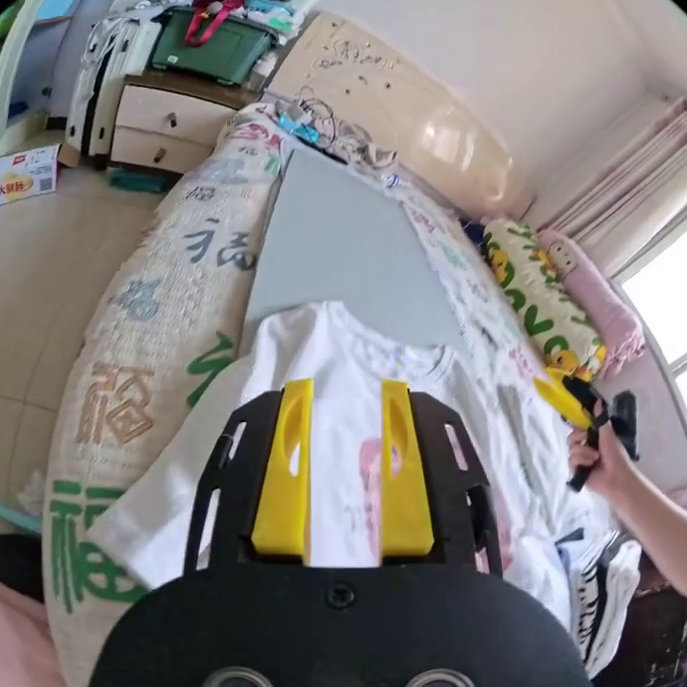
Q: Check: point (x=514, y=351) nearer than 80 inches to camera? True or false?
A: true
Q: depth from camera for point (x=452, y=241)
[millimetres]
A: About 1298 millimetres.
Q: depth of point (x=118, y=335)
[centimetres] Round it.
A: Roughly 26 centimetres from the viewpoint.
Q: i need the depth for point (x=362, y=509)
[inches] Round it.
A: It's 10 inches away.
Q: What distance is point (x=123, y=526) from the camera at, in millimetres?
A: About 146 millimetres.
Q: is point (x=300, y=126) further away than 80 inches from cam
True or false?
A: false
